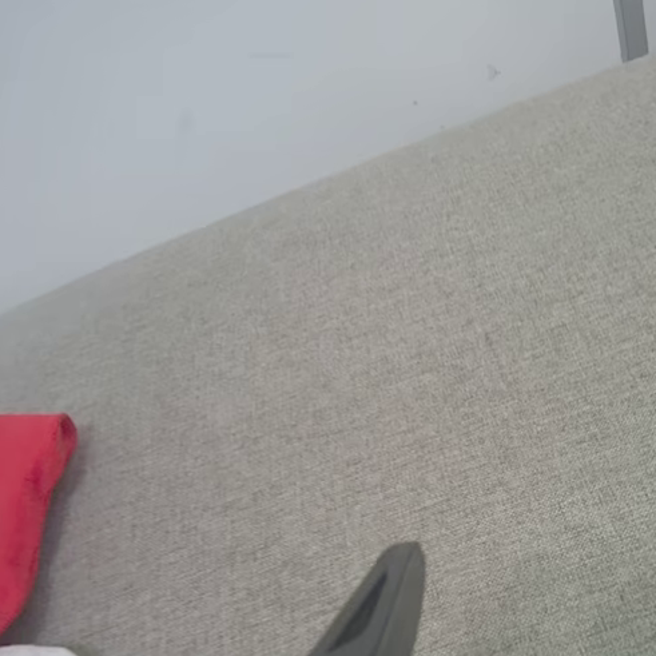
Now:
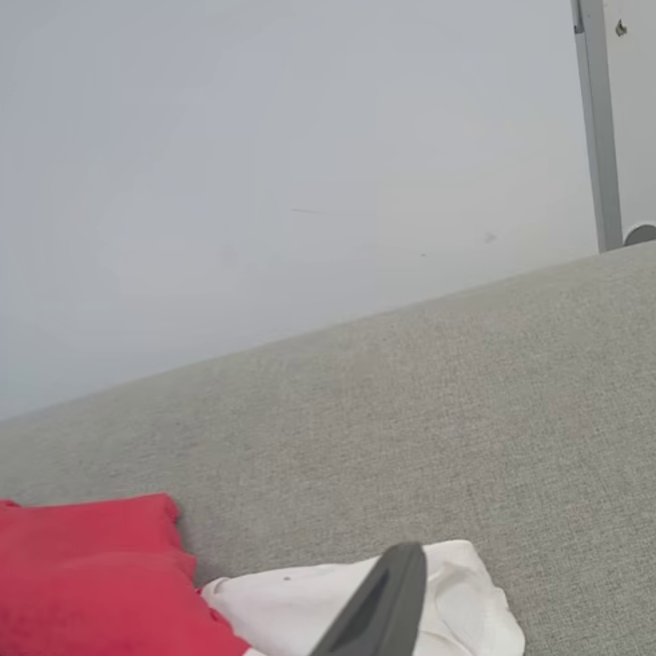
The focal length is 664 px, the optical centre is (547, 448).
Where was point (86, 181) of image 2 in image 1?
[4, 41]
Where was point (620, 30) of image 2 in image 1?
out of view
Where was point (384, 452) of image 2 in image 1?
[373, 306]
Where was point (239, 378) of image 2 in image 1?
[198, 247]
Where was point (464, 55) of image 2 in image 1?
out of view
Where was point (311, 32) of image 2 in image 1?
out of view
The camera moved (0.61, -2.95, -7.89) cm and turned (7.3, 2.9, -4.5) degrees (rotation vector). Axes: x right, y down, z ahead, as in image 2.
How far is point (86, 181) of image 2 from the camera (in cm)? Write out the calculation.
Match in image 1: (4, 41)
Lens distortion: too large to triangulate
Estimated depth ≈ 49.9 cm
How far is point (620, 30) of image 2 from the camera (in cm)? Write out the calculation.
Match in image 1: out of view, so can't triangulate
Estimated depth ≈ 58.2 cm
